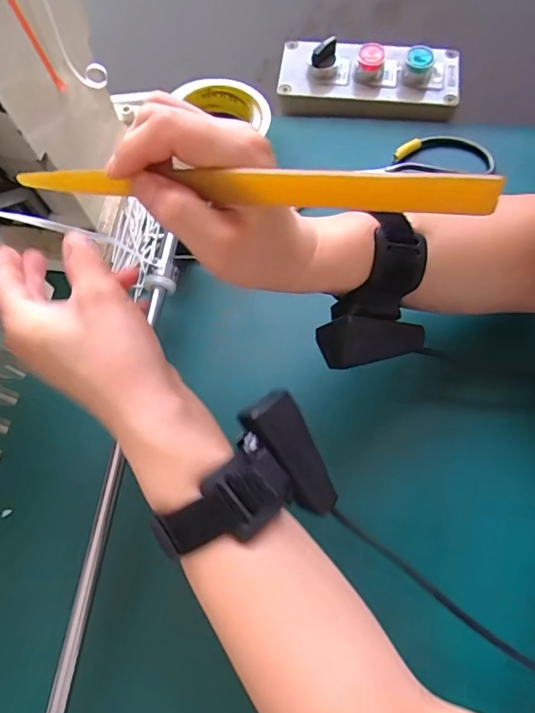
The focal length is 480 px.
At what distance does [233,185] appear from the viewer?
8.12 inches

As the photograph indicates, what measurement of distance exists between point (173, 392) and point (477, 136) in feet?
1.30

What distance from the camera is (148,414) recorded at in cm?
21.8

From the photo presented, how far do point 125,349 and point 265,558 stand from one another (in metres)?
0.11

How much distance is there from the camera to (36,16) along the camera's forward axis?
30.3cm

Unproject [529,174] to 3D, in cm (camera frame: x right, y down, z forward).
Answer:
(25.3, -17.6, 46.3)

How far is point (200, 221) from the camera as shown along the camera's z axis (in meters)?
0.21

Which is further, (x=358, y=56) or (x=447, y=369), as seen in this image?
(x=358, y=56)

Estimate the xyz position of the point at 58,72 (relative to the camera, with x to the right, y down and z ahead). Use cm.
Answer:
(-14.6, -19.8, 33.4)

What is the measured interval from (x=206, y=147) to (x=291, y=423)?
150mm

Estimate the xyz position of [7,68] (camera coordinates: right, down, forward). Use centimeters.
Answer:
(-15.4, -17.1, 28.4)

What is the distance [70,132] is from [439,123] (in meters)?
0.34

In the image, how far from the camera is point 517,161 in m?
0.46

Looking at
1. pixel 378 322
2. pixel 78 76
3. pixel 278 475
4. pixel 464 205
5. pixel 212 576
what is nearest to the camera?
pixel 464 205

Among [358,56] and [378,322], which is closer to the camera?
[378,322]

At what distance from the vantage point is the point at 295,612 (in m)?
0.21

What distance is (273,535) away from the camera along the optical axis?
224 mm

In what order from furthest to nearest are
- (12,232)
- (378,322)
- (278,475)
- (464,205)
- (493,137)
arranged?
(493,137)
(12,232)
(378,322)
(278,475)
(464,205)

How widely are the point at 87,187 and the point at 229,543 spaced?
18.3cm

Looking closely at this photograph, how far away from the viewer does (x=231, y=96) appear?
1.501 feet

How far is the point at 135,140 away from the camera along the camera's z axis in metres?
0.20

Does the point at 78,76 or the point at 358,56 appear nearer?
the point at 78,76

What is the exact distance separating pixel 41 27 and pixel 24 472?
0.996 ft
